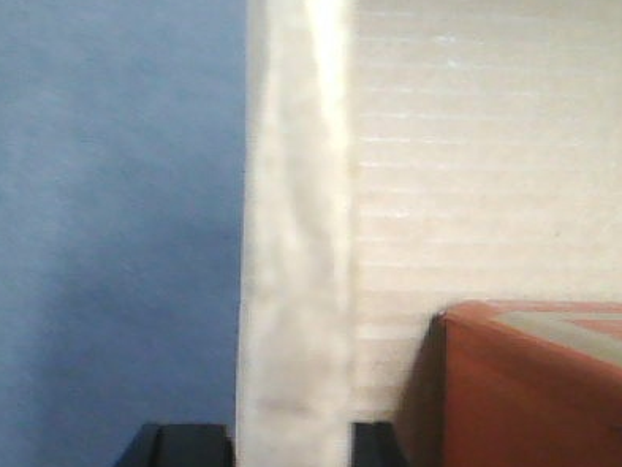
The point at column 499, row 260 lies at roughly 10 in from the camera.
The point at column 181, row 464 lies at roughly 4 in from the camera.
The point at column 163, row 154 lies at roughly 21 in from the camera.
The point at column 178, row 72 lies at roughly 23 in from the camera.
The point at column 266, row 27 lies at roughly 3 in from the camera.
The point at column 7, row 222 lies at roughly 19 in from the camera.
